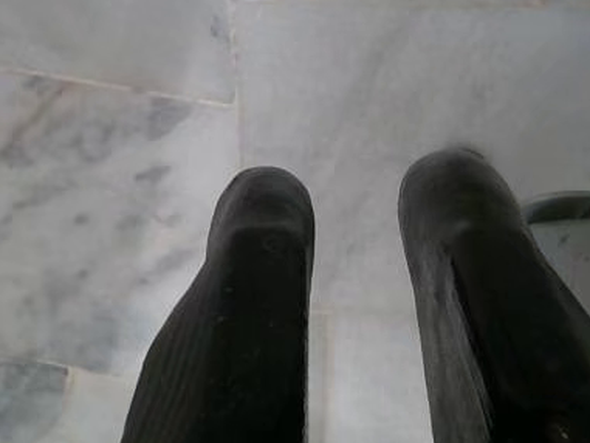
Guess how far pixel x=355, y=284 is from the lens.
A: 96 centimeters
B: 139 centimeters
C: 66 centimeters
D: 46 centimeters
Answer: C: 66 centimeters
What's the camera's distance to pixel x=206, y=20?
A: 60 centimeters
B: 124 centimeters
C: 29 centimeters
D: 14 centimeters
Answer: A: 60 centimeters
Is pixel x=87, y=434 nearer the camera than pixel x=58, y=135 is?
A: No
B: Yes
Answer: A: No
Tell me how far into the scene pixel x=169, y=245 sits, measured from the camera.
A: 35 centimeters
B: 68 centimeters
Answer: B: 68 centimeters
Give an estimate of the distance between pixel x=499, y=109 and pixel x=58, y=135.
A: 17 centimeters
B: 45 centimeters
C: 75 centimeters
D: 27 centimeters
Answer: B: 45 centimeters
Depth to pixel x=499, y=109, please.
A: 59 centimeters
B: 115 centimeters
Answer: A: 59 centimeters
Pixel x=70, y=6 — depth?
A: 18 centimeters
B: 62 centimeters
C: 10 centimeters
D: 34 centimeters
Answer: B: 62 centimeters
